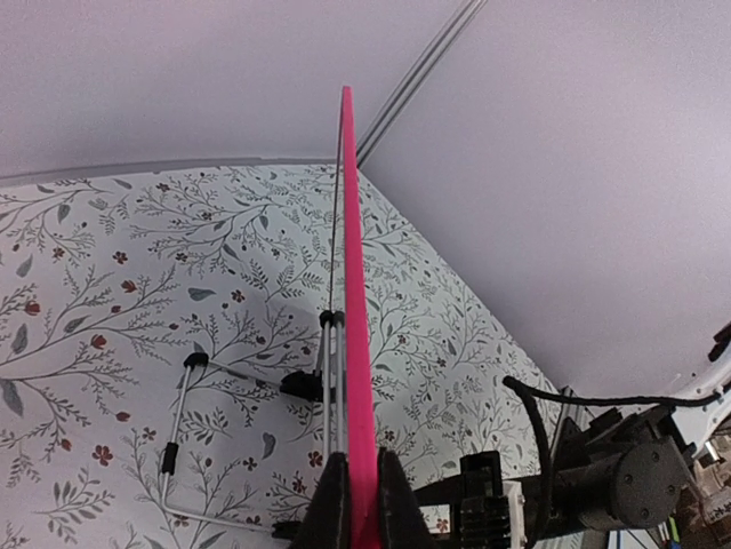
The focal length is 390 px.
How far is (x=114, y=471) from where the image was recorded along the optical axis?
0.763 ft

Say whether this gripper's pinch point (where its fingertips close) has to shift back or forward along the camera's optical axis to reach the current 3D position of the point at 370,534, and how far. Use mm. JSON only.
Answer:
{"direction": "back", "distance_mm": 25}

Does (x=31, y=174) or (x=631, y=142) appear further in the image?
(x=631, y=142)

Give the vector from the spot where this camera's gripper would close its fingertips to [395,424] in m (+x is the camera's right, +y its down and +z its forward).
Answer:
(0.039, 0.131, 0.340)

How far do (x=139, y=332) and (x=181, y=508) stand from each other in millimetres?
168

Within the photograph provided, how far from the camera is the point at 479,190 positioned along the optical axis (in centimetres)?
79.8

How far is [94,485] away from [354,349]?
0.887 feet

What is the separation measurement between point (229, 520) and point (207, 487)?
3.3 cm

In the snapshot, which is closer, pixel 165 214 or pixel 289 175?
pixel 165 214

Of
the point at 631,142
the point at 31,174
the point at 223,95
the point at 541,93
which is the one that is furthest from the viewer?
the point at 541,93

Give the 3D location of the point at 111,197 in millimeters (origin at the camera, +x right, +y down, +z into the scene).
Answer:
(-310, -89, 408)

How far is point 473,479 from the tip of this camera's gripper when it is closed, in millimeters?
194

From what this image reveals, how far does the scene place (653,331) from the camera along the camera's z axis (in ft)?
2.086

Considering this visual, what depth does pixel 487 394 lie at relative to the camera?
0.576 m

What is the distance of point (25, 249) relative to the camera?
11.52 inches

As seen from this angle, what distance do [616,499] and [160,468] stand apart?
32.9 centimetres

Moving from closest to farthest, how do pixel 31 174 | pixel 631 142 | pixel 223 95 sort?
pixel 31 174 < pixel 223 95 < pixel 631 142

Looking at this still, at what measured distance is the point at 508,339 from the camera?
74.3cm

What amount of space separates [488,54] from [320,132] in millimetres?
399

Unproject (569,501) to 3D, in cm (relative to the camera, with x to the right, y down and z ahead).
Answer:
(15.2, 17.1, 22.4)

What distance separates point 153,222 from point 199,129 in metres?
0.188

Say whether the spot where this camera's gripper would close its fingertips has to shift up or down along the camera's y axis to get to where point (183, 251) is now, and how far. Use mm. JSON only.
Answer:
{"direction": "up", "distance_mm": 73}

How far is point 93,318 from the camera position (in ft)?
0.997

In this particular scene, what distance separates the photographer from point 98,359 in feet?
0.932

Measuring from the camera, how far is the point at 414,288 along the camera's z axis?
2.178ft

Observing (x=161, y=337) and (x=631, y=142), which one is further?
(x=631, y=142)

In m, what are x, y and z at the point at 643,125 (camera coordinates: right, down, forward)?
(0.539, -0.276, 0.577)
